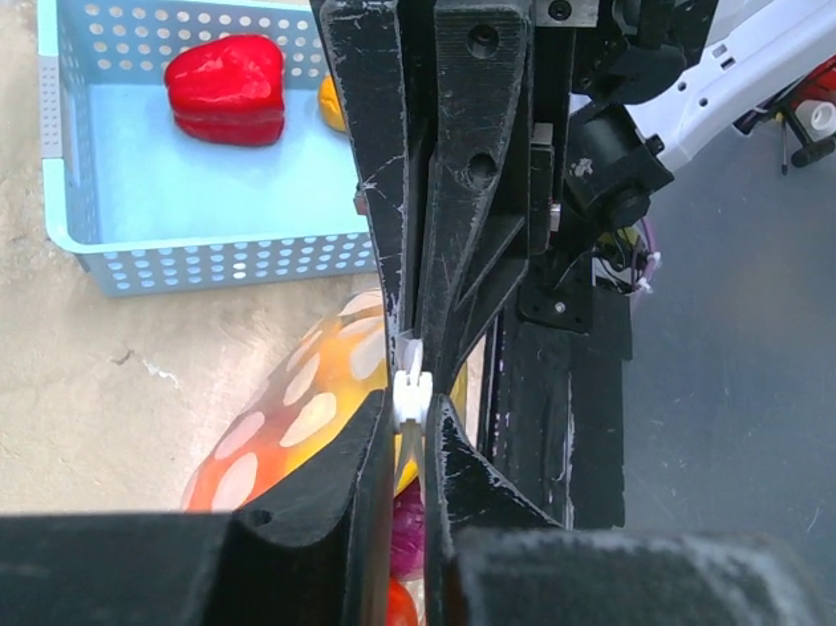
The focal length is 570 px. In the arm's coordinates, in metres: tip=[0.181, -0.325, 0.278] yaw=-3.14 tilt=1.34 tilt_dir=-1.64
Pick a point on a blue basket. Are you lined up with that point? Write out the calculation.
Blue basket: at (203, 248)
Going straight down, the gripper lands at: (313, 528)
Gap right in the image ≈ -0.090 m
Gap up in the image ≈ 0.149 m
Image right, in the arm's axes = (cos(yaw), sin(yaw)) = (cos(-3.14), sin(-3.14)) = (-1.000, -0.002)
Image up, in the arm's axes = (-sin(yaw), cos(yaw)) = (0.002, -1.000)
Move = gap right × image right + gap up × image up = -0.090 × (-1.000, -0.002) + 0.149 × (0.002, -1.000) = (0.090, -0.149) m
Goal = tip + move = (0.181, -0.325) + (0.090, -0.149) = (0.271, -0.474) m
Length of the move = √(0.090² + (-0.149)²) = 0.174 m
Lined up (within 0.02 m)? 0.174 ≥ 0.02, so no
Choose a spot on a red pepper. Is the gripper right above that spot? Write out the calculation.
Red pepper: at (224, 90)
Going straight down, the gripper lands at: (313, 528)
Gap right in the image ≈ -0.104 m
Gap up in the image ≈ 0.296 m
Image right, in the arm's axes = (cos(yaw), sin(yaw)) = (cos(-3.14), sin(-3.14)) = (-1.000, -0.002)
Image up, in the arm's axes = (-sin(yaw), cos(yaw)) = (0.002, -1.000)
Move = gap right × image right + gap up × image up = -0.104 × (-1.000, -0.002) + 0.296 × (0.002, -1.000) = (0.105, -0.296) m
Goal = tip + move = (0.181, -0.325) + (0.105, -0.296) = (0.286, -0.621) m
Length of the move = √(0.105² + (-0.296)²) = 0.314 m
Lined up (within 0.02 m)? 0.314 ≥ 0.02, so no
